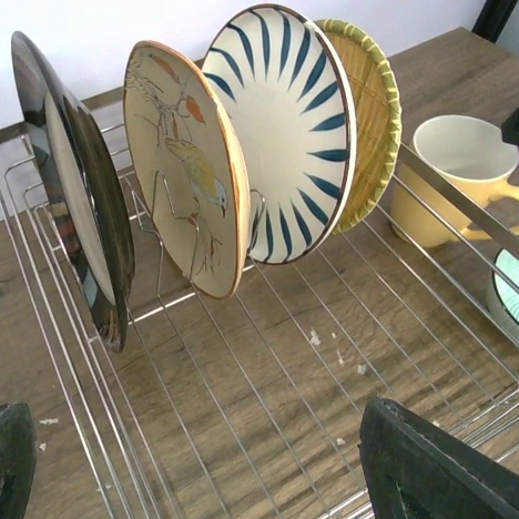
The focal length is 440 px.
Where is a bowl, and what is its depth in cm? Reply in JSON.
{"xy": [509, 309], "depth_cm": 31.9}
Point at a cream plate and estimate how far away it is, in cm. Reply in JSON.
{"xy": [184, 144], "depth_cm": 33.7}
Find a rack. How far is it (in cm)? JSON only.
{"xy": [219, 426], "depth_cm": 34.3}
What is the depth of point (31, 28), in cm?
35.6
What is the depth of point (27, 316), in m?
0.408
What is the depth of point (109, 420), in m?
0.350
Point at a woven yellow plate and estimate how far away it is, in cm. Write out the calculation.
Location: (374, 88)
Edges: (355, 25), (371, 211)
Span in the image = √((371 − 355)² + (211 − 25)²) = 187 px
True span ≈ 13.7 cm
Depth = focal length × true span / span in the image = 440 × 13.7 / 187 = 32.2 cm
